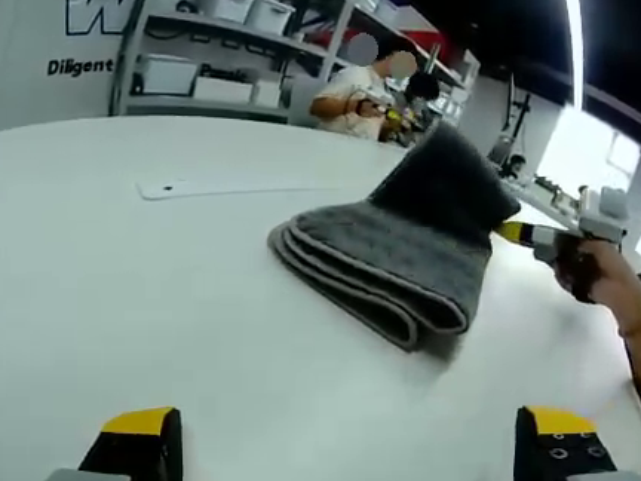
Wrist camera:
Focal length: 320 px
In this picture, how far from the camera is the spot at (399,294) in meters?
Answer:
0.206
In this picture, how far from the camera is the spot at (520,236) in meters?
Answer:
0.352
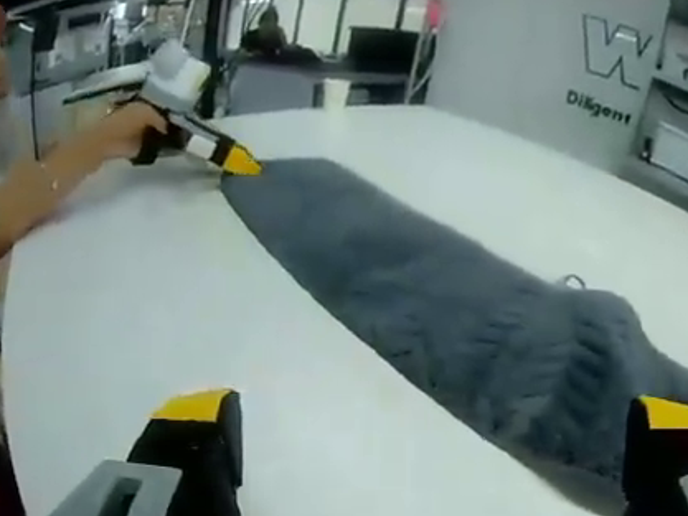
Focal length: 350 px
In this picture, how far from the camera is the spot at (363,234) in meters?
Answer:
0.328
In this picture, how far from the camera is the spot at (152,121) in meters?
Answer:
0.344
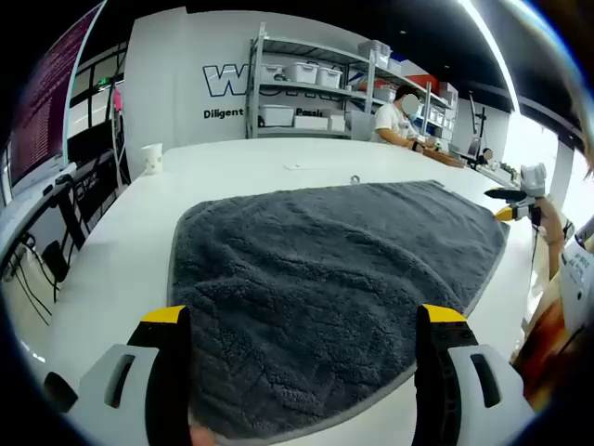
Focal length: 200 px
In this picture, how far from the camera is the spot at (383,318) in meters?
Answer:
0.109
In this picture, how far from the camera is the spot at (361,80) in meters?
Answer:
1.639
